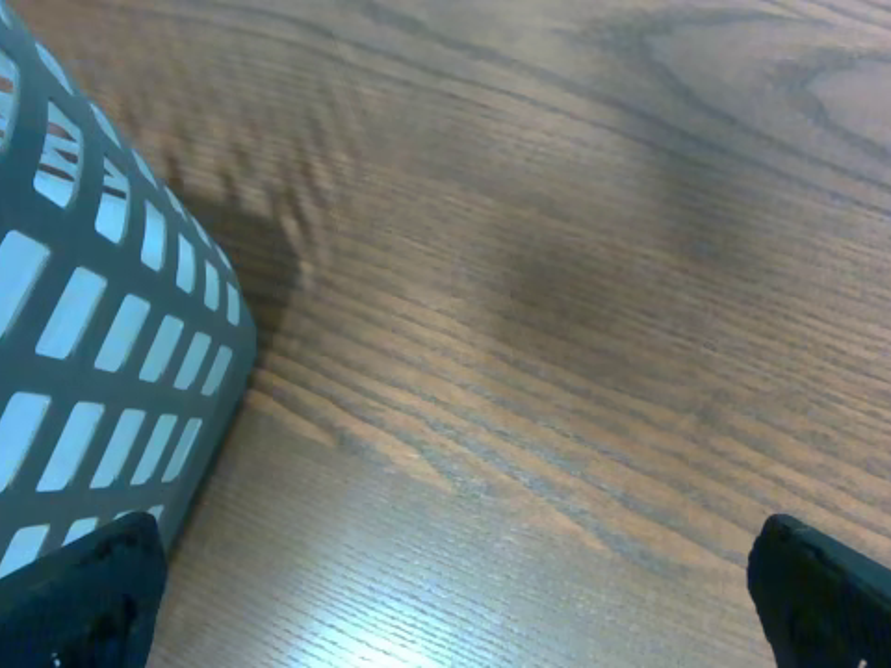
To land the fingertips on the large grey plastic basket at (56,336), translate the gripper 0.10 m to the left, 0.01 m up and 0.06 m forward.
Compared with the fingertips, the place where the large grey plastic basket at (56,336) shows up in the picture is higher.
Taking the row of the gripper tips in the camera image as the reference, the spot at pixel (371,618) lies below it.
